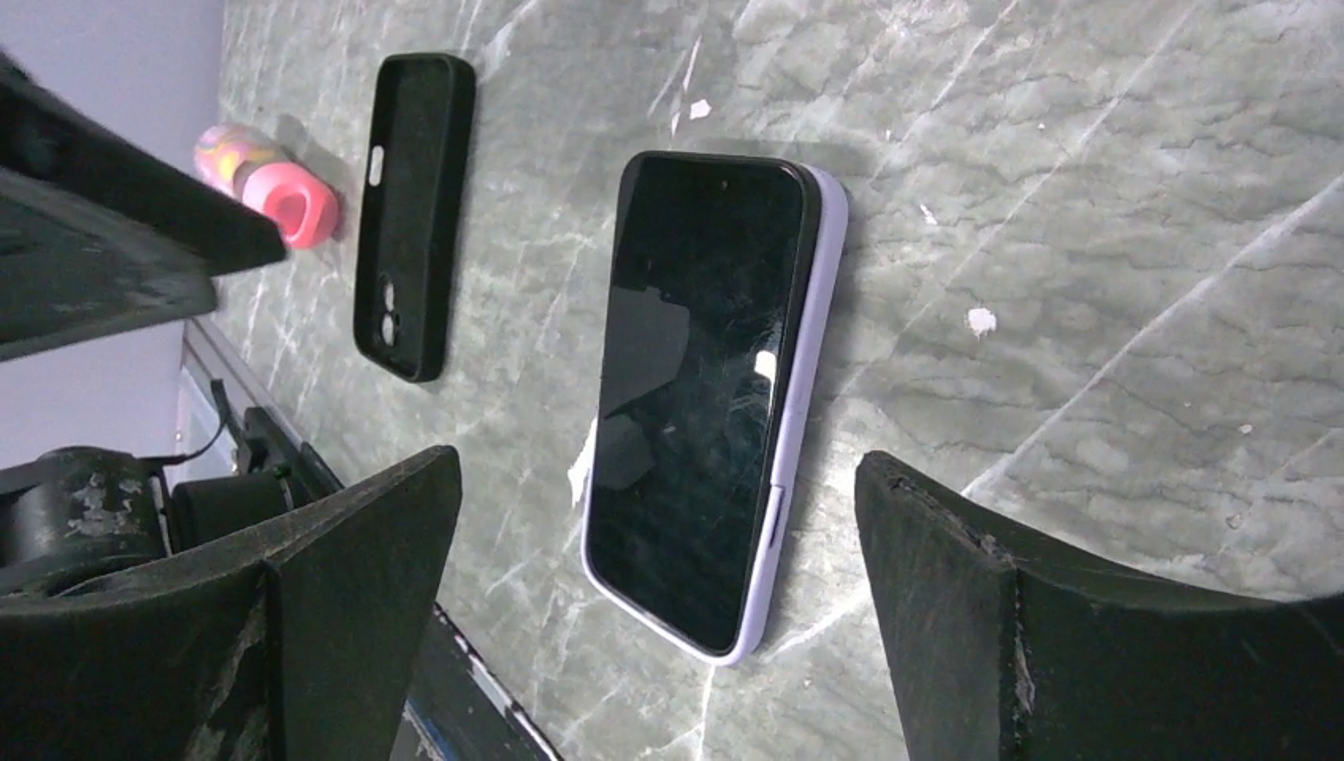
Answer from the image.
To drag the black case @ (427, 80) toward the middle of the image, which side of it do you hold, left or right?
a) left
b) right
b
If one arm comes in from the left edge of the photo and another from the right, which arm is farther from the black case @ (427, 80), right or left?
a) right
b) left
a
